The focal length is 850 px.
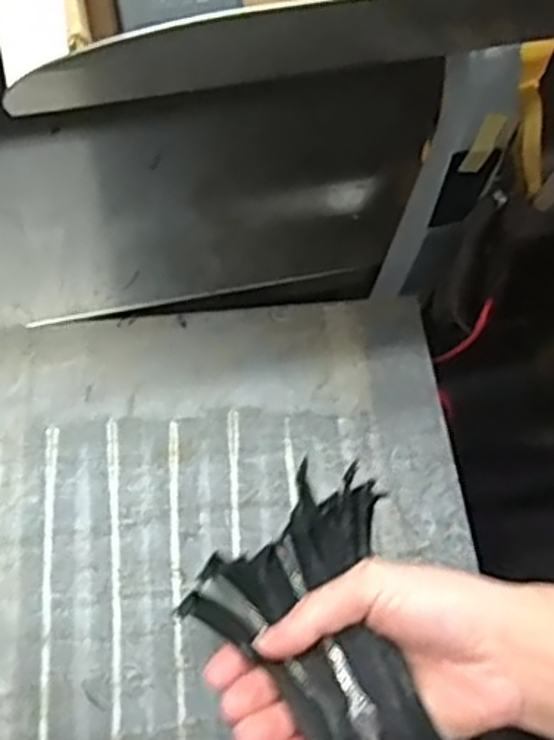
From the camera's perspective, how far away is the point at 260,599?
0.425m

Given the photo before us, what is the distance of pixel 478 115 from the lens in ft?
1.955

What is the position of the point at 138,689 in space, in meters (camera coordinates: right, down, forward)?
(-0.082, 0.183, 0.540)

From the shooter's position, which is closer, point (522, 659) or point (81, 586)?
point (522, 659)

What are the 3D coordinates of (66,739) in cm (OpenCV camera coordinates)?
(-12.1, 20.6, 52.8)

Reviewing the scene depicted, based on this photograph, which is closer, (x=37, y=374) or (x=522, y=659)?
(x=522, y=659)

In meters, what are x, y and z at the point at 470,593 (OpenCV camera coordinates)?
(0.082, 0.091, 0.384)

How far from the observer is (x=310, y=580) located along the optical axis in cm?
41.4

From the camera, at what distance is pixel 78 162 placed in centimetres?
81.1

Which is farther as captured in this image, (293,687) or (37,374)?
(37,374)

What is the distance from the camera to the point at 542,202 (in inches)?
33.49

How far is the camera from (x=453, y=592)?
0.383 m

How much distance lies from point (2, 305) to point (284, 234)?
10.74 inches

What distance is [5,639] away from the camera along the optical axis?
544 millimetres

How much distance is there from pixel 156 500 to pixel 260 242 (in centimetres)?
32.3

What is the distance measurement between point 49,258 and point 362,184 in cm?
31.3

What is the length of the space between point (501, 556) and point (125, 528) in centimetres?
23.5

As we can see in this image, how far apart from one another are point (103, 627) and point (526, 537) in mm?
264

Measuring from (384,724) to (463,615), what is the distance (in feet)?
0.180

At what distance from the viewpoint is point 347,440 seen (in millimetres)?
596

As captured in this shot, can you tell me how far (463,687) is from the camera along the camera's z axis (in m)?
0.380
